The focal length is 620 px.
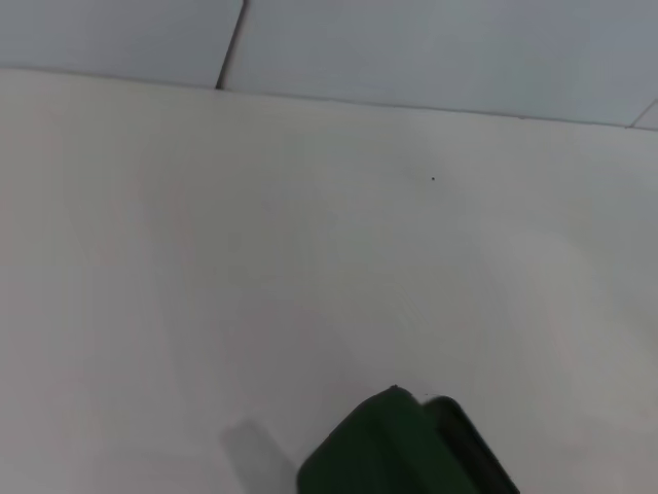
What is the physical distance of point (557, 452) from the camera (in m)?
0.352

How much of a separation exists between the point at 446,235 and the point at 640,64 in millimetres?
267

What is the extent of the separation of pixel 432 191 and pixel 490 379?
14.4 cm

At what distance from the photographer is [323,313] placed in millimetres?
357

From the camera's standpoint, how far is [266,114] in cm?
43.7

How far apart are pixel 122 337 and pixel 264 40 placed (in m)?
0.219

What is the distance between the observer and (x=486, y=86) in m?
0.514

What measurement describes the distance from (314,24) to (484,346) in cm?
23.4

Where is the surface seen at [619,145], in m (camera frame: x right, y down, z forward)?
(0.283, -0.099, 0.602)

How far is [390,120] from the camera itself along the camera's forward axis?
0.486 m

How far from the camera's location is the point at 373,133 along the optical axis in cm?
46.8

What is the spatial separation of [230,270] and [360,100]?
0.654 ft

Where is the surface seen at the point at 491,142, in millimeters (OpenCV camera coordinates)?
(140, -88, 519)

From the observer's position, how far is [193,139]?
40.1 cm

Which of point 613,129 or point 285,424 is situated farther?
point 613,129

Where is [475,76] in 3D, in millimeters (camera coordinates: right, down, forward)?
(122, -137, 500)

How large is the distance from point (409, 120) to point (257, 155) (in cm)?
14.6

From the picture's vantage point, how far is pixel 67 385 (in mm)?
283

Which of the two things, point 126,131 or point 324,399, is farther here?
point 126,131

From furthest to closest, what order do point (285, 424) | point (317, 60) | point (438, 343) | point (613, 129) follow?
1. point (613, 129)
2. point (317, 60)
3. point (438, 343)
4. point (285, 424)

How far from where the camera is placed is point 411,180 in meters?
0.449

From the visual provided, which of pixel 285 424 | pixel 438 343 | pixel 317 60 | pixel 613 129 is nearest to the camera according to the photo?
pixel 285 424
